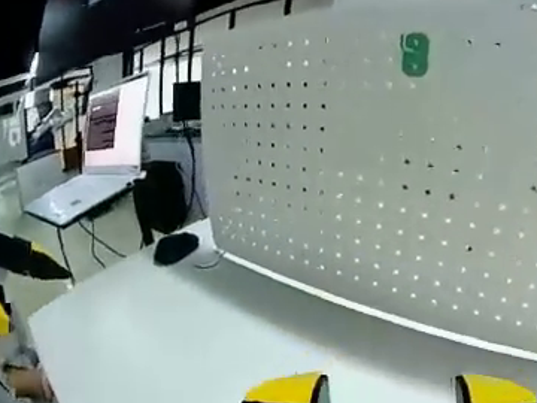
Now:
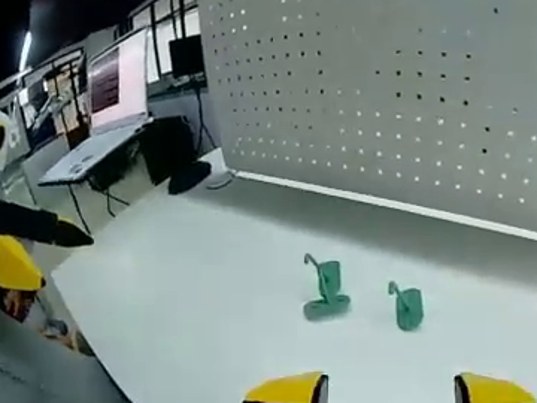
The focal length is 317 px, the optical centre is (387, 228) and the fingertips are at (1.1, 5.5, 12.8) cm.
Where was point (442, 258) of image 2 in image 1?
[430, 378]
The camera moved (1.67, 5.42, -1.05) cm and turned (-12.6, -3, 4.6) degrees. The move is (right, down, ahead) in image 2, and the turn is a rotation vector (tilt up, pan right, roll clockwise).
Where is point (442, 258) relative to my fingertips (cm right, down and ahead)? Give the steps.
Match in image 1: (430, 378)
Lens distortion: too large to triangulate
Depth by eye ≈ 34.5 cm
Right of the camera = (x - centre x) * depth / focal length = (442 - 387) * 34.5 / 317 = 6.0 cm
Down from the camera = (y - centre y) * depth / focal length = (258 - 228) * 34.5 / 317 = 3.3 cm
Offset = (right, down, depth) - fingertips = (6.0, 3.3, 34.5) - (1.1, 5.5, 12.8) = (4.9, -2.2, 21.7) cm
Is that point where the fingertips would close? no
